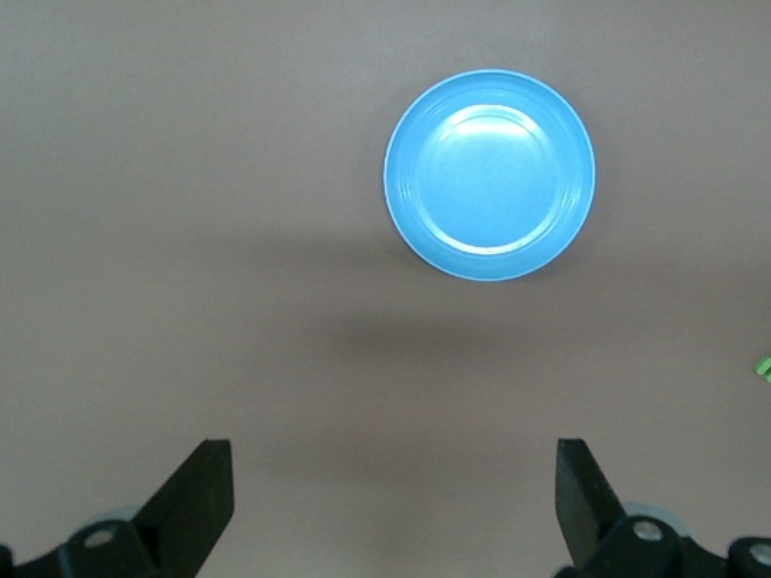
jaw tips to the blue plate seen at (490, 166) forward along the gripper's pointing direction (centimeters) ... 38
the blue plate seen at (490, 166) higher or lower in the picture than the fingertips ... higher
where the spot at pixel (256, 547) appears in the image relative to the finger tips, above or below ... below
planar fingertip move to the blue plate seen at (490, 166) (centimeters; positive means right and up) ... (7, 10)
